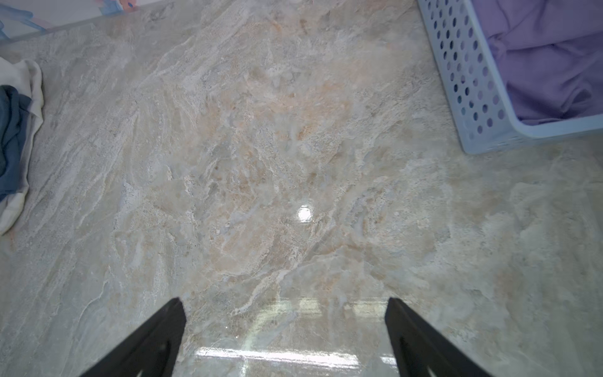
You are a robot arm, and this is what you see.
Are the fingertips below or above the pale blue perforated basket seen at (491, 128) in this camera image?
The fingertips appear below the pale blue perforated basket seen at (491, 128) in the camera image.
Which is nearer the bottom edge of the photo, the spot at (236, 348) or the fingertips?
The spot at (236, 348) is closer to the bottom edge than the fingertips.
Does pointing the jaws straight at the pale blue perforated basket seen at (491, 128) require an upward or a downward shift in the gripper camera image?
It's up.
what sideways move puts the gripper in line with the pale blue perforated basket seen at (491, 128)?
Probably 7.8 inches right.
